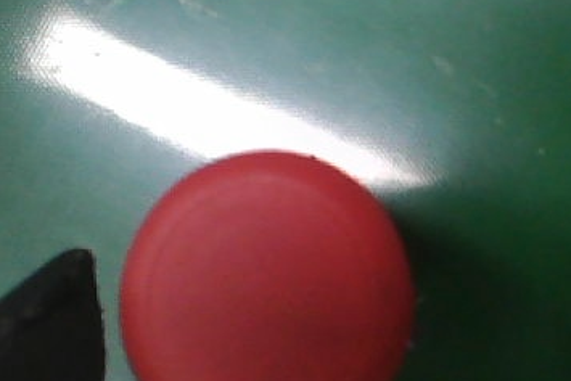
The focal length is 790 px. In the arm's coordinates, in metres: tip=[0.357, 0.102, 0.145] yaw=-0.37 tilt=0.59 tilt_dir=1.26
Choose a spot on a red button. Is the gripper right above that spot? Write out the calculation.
Red button: at (267, 299)
Where the gripper would land: (374, 306)
Gap right in the image ≈ -0.013 m
Gap up in the image ≈ 0.001 m
Image right, in the arm's axes = (cos(yaw), sin(yaw)) = (cos(-0.37), sin(-0.37)) = (0.932, -0.362)
Image up, in the arm's axes = (-sin(yaw), cos(yaw)) = (0.362, 0.932)
Move = gap right × image right + gap up × image up = -0.013 × (0.932, -0.362) + 0.001 × (0.362, 0.932) = (-0.012, 0.006) m
Target = tip + move = (0.357, 0.102) + (-0.012, 0.006) = (0.345, 0.108) m
Length of the move = √((-0.012)² + 0.006²) = 0.013 m
Lined up (within 0.02 m)? 0.013 < 0.02, so yes
